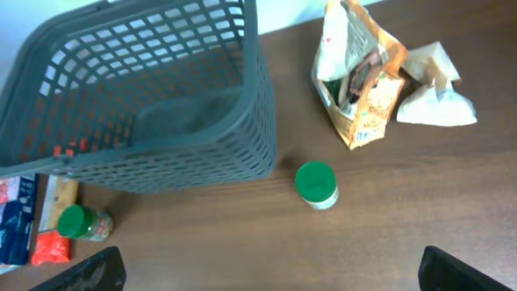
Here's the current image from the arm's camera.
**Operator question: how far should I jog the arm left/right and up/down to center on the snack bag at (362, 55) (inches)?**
Right by 5.5 in, up by 1.2 in

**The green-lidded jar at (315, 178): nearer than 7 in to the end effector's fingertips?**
No

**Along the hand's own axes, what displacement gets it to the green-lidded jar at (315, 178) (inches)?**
Right by 2.5 in, down by 6.1 in, forward by 13.4 in

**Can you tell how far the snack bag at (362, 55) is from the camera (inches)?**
Approximately 18.2 in

